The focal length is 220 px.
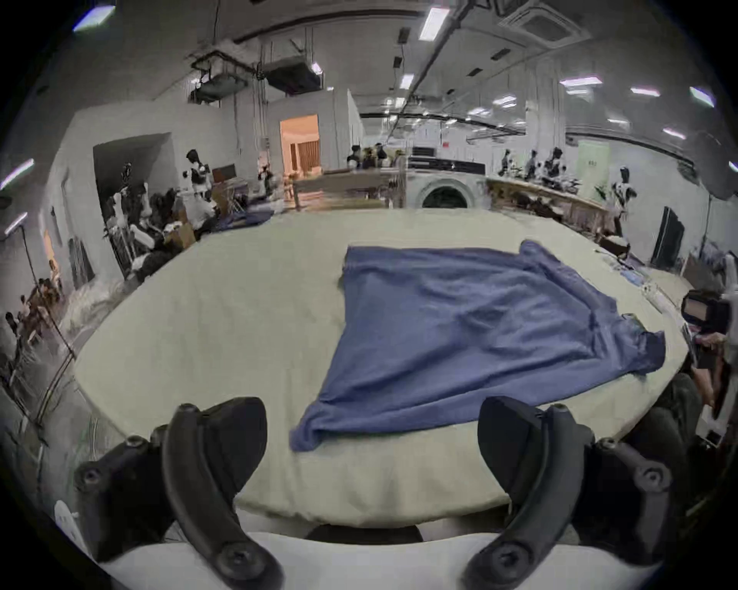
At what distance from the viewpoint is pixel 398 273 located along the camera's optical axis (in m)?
0.427

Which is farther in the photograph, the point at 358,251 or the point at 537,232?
the point at 537,232

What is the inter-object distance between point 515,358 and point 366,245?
43.8 centimetres

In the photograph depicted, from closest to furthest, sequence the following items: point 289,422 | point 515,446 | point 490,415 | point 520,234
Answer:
point 515,446 < point 490,415 < point 289,422 < point 520,234

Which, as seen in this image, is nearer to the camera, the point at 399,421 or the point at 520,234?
the point at 399,421

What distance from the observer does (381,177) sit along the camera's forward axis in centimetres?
141.1

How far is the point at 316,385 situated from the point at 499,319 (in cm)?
28.7

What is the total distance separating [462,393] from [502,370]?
6.7cm

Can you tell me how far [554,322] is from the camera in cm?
29.2

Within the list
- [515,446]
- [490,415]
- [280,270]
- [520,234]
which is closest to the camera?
[515,446]

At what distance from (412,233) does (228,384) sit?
60.9 centimetres

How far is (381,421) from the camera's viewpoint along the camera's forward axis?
0.645ft

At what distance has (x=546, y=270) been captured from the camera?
0.434 meters

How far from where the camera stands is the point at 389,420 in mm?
197

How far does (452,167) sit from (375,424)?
5.075 feet

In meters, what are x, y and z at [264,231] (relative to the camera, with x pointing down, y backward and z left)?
(-0.247, -0.752, 0.402)

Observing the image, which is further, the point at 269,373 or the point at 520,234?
the point at 520,234

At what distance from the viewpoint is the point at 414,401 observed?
0.216m

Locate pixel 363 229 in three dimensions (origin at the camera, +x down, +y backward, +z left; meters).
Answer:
(-0.216, -0.693, 0.018)

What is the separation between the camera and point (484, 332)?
0.291 m

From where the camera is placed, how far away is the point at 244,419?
68mm

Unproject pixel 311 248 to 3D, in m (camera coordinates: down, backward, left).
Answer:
(-0.126, -0.563, 0.154)

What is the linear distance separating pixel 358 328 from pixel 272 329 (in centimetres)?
13.3
